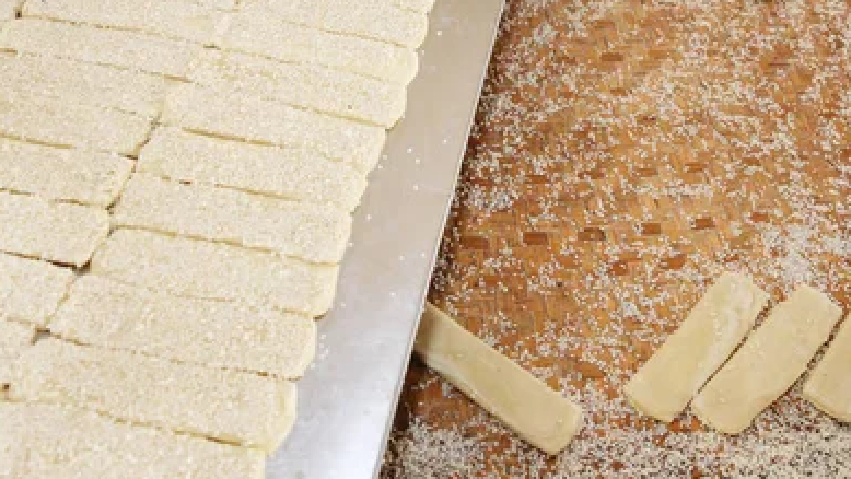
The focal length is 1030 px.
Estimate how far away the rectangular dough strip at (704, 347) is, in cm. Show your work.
Endpoints: (752, 279), (639, 412)
Physical size ≈ 10.5 cm
Size in the image = √((752 - 639)² + (412 - 279)²) = 175 px
Distance = focal length · physical size / size in the image = 1030 · 10.5 / 175 = 61.8 cm
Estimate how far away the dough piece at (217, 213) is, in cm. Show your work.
Endpoints: (120, 195), (348, 240)
Physical size ≈ 12.9 cm
Size in the image = √((348 - 120)² + (240 - 195)²) = 232 px
Distance = focal length · physical size / size in the image = 1030 · 12.9 / 232 = 57.3 cm
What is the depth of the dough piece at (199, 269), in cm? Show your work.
Endpoints: (97, 251), (334, 292)
Physical size ≈ 12.8 cm
Size in the image = √((334 - 97)² + (292 - 251)²) = 241 px
Distance = focal length · physical size / size in the image = 1030 · 12.8 / 241 = 54.7 cm
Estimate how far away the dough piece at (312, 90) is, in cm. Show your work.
Endpoints: (200, 60), (405, 110)
Physical size ≈ 13.1 cm
Size in the image = √((405 - 200)² + (110 - 60)²) = 211 px
Distance = focal length · physical size / size in the image = 1030 · 13.1 / 211 = 63.9 cm
